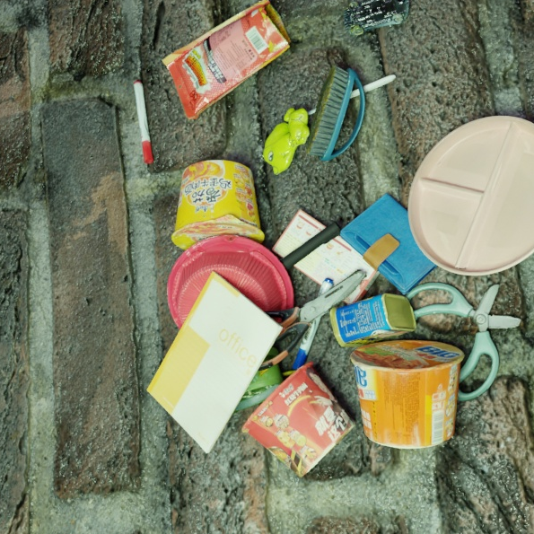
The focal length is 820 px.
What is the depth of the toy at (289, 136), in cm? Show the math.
Edge pixels: (306, 110), (269, 165)
Actual span across the view ≈ 10.3 cm
Span in pixels = sqrt((306 - 269)^2 + (165 - 110)^2) = 66 px
Distance from the camera = focal length * actual span / span in pixels = 820 * 10.3 / 66 = 128.0 cm
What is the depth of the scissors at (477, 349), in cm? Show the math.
Edge pixels: (422, 283), (481, 394)
Actual span across the view ≈ 17.7 cm
Span in pixels = sqrt((481 - 422)^2 + (394 - 283)^2) = 126 px
Distance from the camera = focal length * actual span / span in pixels = 820 * 17.7 / 126 = 115.2 cm
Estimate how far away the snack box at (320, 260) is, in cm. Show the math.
Edge pixels: (285, 228), (368, 287)
Actual span across the view ≈ 15.3 cm
Span in pixels = sqrt((368 - 285)^2 + (287 - 228)^2) = 102 px
Distance from the camera = focal length * actual span / span in pixels = 820 * 15.3 / 102 = 123.0 cm
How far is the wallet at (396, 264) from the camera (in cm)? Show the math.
Edge pixels: (363, 211), (426, 275)
Actual span across the view ≈ 12.9 cm
Span in pixels = sqrt((426 - 363)^2 + (275 - 211)^2) = 90 px
Distance from the camera = focal length * actual span / span in pixels = 820 * 12.9 / 90 = 117.5 cm
